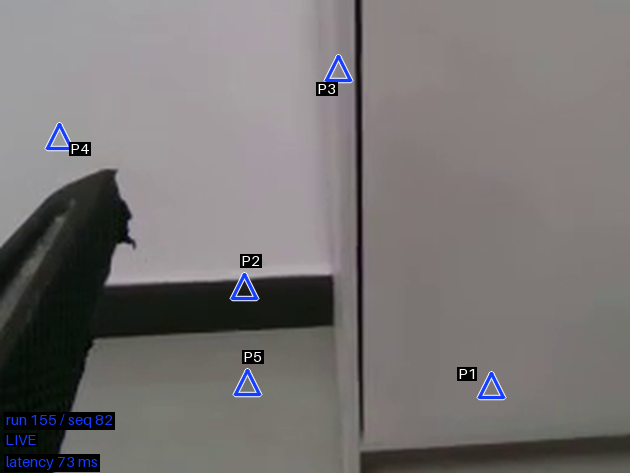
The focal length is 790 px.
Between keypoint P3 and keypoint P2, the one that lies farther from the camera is keypoint P2.
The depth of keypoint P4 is 65 centimeters.
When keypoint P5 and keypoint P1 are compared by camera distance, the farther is keypoint P5.
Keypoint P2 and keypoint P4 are 21 centimeters apart.
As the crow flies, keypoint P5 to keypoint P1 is 28 centimeters.
